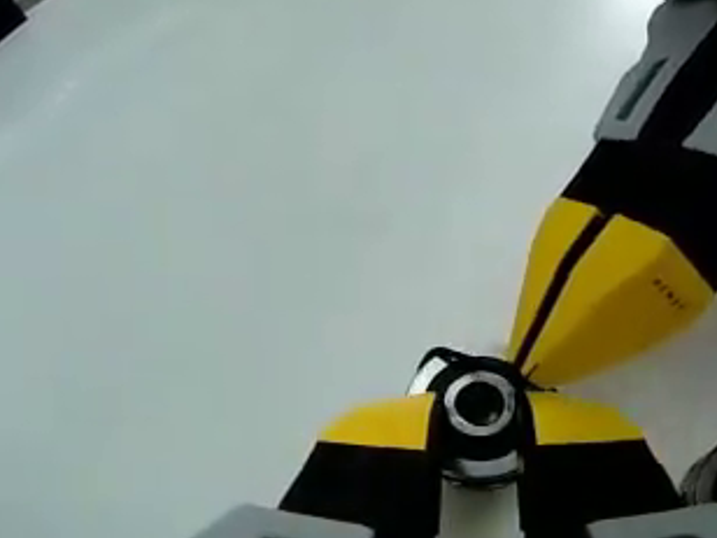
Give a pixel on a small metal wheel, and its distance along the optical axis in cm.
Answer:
[476,408], 12.6 cm

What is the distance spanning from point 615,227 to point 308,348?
0.363 ft

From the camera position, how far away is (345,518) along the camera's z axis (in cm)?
7.4

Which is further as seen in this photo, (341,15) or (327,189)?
(341,15)

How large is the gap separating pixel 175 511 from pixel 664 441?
157mm

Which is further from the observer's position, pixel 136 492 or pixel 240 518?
pixel 136 492

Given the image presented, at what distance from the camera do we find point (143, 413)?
171mm

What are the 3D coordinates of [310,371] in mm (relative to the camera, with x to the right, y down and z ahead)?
(-17, 35, 168)

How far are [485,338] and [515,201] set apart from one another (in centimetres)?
6.4

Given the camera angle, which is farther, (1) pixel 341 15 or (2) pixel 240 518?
(1) pixel 341 15

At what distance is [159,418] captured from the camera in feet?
0.55

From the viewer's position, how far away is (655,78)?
116 millimetres

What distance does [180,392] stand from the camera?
0.17 m

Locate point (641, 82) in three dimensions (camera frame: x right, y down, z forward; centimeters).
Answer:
(8.3, -5.5, 12.2)

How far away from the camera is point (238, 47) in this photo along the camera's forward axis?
33.8 cm

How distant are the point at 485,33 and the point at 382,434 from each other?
0.27 meters

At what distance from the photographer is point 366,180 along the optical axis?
0.716 ft

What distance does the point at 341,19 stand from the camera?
33.3cm
